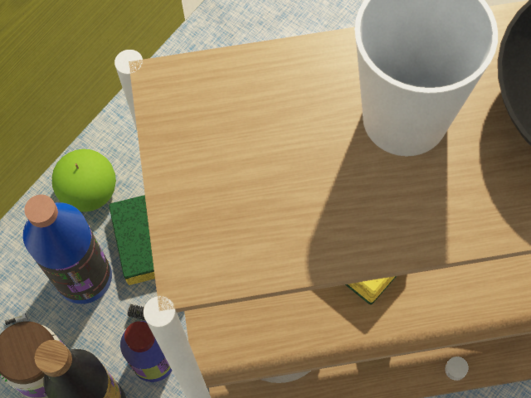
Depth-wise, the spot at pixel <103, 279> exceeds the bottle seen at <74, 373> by 21cm.
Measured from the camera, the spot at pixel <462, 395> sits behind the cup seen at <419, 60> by 41cm.
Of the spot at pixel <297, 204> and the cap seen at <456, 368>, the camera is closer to the spot at pixel <297, 204>.
